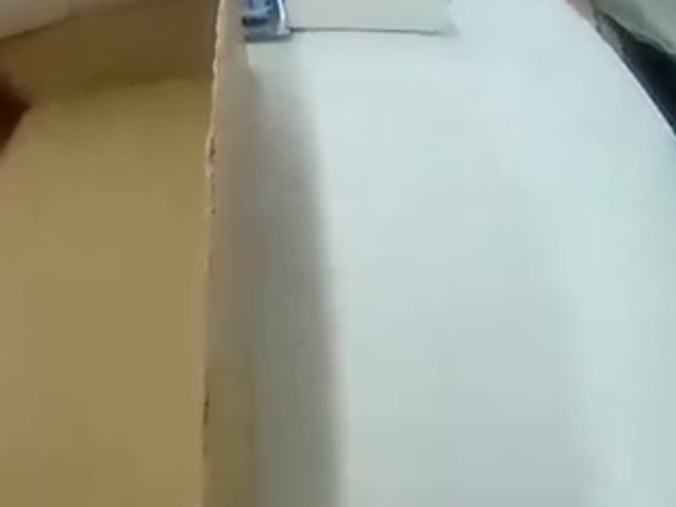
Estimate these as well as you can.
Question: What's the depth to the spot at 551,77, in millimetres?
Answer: About 265 mm

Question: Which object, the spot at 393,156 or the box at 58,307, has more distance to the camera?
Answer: The spot at 393,156

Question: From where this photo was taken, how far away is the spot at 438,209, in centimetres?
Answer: About 18.4 cm

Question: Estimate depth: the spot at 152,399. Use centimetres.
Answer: About 12.3 cm

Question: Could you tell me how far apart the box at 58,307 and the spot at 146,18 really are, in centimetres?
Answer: About 13.9 cm

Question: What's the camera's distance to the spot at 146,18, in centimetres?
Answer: About 17.7 cm

